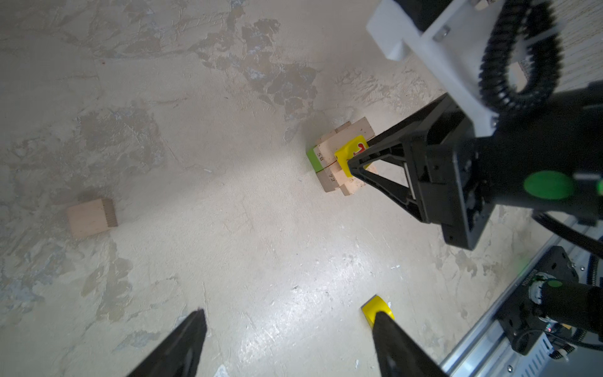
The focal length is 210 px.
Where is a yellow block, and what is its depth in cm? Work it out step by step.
Pixel: (373, 304)
Endpoints: (365, 317), (387, 305)
Span in the image = √((387 − 365)² + (317 − 305)²) = 25 px
Actual span ≈ 3.3 cm
Depth = focal length × actual span / span in the image = 210 × 3.3 / 25 = 27.7 cm
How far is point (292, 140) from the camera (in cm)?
29.1
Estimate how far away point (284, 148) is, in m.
0.286
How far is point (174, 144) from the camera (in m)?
0.253
